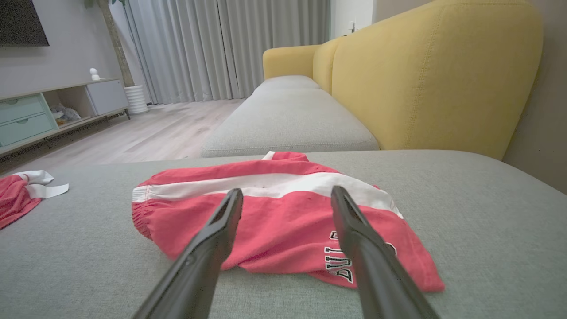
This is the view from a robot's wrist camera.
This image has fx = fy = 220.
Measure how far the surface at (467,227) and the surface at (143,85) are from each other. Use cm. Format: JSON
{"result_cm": 449.3}
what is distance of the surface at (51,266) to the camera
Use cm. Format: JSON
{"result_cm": 23.0}
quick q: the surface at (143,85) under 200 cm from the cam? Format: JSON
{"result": false}
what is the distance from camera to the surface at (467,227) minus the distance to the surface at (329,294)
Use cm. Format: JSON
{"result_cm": 5.1}
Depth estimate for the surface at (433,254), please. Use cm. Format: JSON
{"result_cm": 21.2}
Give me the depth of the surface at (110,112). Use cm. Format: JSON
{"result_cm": 244.9}
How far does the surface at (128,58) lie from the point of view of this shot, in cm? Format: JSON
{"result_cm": 319.7}
